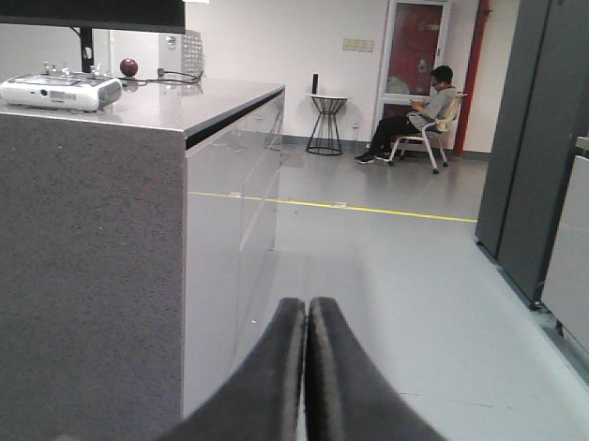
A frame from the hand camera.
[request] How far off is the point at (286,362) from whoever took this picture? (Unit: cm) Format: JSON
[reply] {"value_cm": 8.6}
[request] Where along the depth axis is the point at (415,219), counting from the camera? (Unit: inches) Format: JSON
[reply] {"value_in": 140.9}
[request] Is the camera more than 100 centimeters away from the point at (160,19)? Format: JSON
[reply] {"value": true}
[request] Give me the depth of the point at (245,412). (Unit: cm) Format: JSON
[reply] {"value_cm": 7.0}
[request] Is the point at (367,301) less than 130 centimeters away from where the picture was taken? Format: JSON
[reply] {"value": false}
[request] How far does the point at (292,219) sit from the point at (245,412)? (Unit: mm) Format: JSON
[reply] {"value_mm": 3240}
